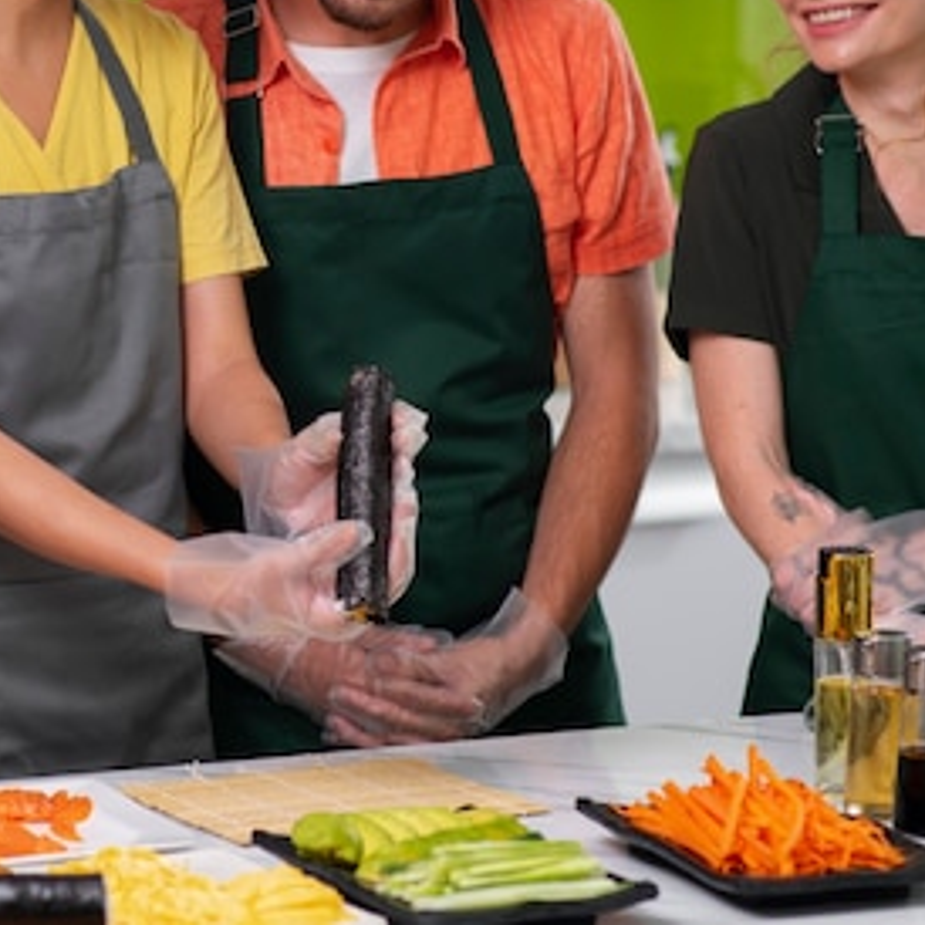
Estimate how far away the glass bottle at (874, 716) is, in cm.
241.0
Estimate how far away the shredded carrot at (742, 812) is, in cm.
223.2
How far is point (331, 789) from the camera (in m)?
2.473
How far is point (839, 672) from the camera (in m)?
2.428
